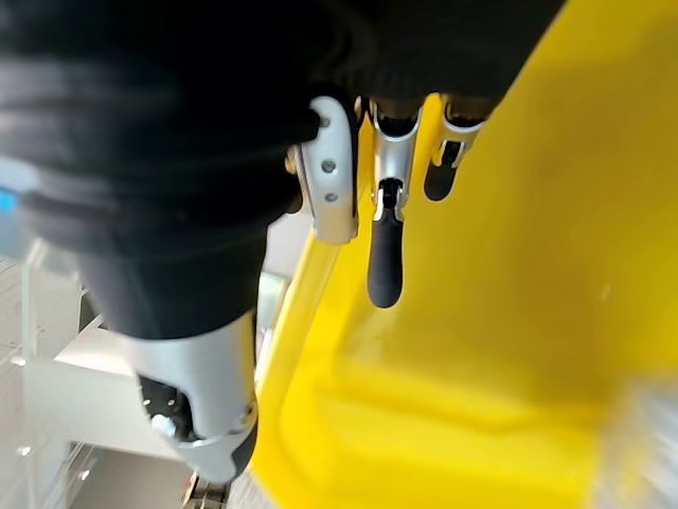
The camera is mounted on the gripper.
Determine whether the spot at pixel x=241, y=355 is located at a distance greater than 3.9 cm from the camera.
yes

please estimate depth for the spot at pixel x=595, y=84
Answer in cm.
15.0 cm

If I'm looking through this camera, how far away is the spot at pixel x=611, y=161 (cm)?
16.2 cm

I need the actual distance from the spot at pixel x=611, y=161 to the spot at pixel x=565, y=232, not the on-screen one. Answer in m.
0.039 m

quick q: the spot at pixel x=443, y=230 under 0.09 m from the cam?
no

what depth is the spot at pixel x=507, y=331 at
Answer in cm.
21.1 cm

